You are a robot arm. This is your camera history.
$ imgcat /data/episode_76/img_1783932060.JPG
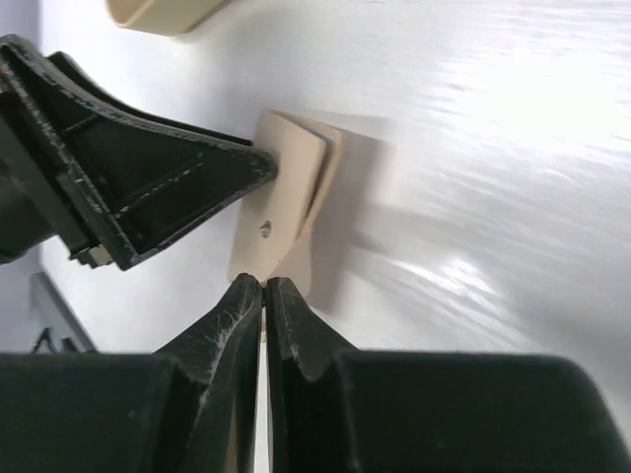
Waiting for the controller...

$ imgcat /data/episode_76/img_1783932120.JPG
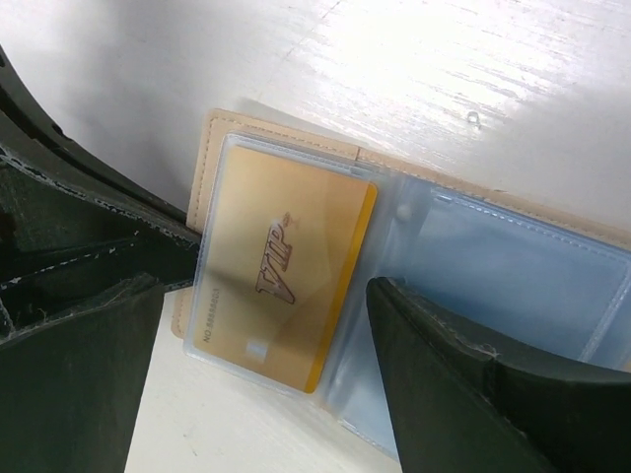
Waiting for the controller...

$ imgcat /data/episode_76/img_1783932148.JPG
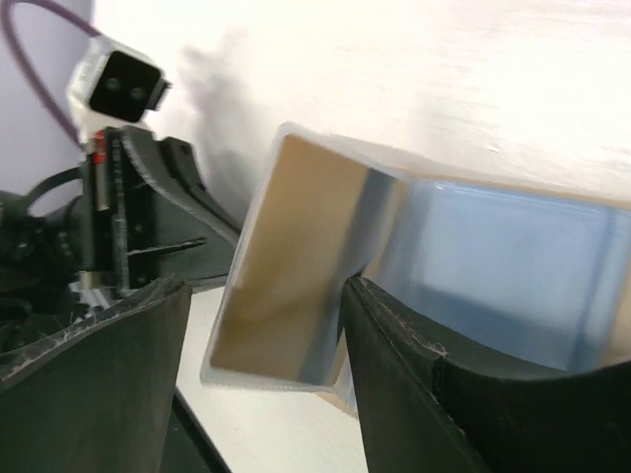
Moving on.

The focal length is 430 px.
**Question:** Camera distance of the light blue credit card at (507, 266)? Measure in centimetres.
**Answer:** 15.8 cm

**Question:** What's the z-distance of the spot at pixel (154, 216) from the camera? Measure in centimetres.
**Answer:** 23.7 cm

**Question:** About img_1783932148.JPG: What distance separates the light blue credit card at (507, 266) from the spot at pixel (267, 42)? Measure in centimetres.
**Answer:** 19.3 cm

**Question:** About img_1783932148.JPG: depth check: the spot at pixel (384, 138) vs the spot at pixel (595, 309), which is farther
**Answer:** the spot at pixel (384, 138)

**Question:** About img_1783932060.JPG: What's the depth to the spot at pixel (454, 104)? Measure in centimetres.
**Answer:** 17.2 cm

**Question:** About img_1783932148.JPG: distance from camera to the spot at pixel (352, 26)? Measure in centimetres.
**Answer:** 21.3 cm

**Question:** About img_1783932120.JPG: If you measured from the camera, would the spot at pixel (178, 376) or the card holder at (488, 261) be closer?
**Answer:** the card holder at (488, 261)

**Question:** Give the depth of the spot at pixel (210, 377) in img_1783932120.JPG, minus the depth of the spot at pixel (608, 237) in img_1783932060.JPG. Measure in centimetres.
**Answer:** 5.9 cm

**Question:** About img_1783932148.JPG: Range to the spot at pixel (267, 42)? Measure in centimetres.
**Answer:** 26.1 cm

